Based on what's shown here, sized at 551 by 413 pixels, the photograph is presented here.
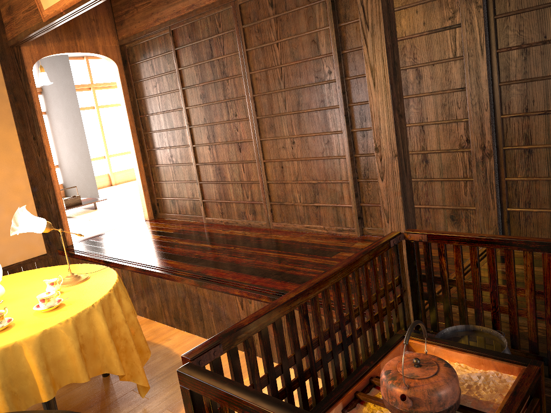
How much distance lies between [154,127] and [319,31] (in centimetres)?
249

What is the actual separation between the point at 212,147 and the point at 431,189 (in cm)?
222

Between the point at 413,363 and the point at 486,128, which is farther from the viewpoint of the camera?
the point at 486,128

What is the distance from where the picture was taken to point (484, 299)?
2349 millimetres

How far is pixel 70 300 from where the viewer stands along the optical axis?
8.19 ft

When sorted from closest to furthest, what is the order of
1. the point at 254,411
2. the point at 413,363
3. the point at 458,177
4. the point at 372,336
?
the point at 254,411, the point at 413,363, the point at 372,336, the point at 458,177

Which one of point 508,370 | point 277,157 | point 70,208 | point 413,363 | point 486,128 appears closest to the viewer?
point 413,363

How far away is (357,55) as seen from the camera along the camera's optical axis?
135 inches

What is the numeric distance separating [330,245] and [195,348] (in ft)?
7.99

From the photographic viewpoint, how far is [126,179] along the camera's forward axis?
10.0m

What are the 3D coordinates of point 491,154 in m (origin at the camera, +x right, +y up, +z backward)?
(1.31, 0.23, -2.89)

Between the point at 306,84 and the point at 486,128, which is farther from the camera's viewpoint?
the point at 306,84

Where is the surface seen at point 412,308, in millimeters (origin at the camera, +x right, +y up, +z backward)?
(583, -493, -2029)

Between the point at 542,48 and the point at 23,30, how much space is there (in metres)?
4.05

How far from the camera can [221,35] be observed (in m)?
4.22

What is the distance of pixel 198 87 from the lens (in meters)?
4.60

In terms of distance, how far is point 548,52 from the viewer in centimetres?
264

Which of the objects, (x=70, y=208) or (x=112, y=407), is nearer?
(x=112, y=407)

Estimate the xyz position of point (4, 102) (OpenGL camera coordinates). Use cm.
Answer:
(-254, 84, -446)

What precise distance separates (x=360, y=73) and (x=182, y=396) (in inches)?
110

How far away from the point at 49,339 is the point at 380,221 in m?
2.38

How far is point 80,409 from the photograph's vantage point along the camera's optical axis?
2.73 meters

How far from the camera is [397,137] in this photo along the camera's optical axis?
2029mm
